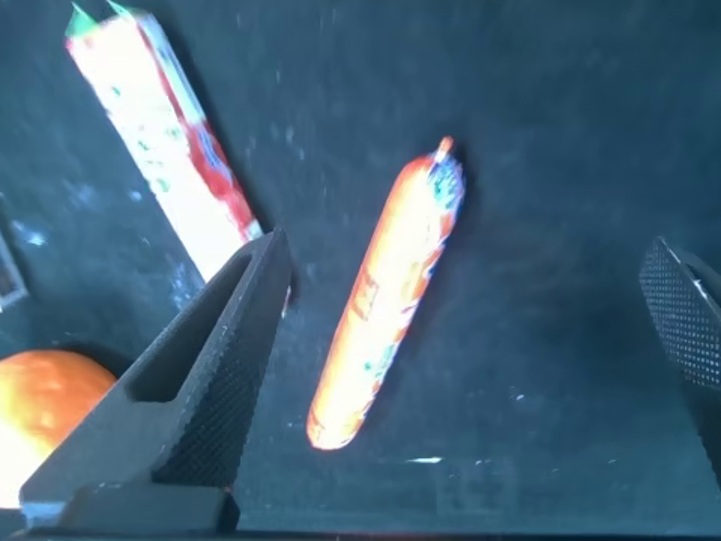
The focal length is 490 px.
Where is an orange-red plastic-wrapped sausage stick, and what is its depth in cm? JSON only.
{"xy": [418, 220], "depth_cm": 18.8}
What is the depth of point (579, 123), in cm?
18.7
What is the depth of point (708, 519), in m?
0.284
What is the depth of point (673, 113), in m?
0.181
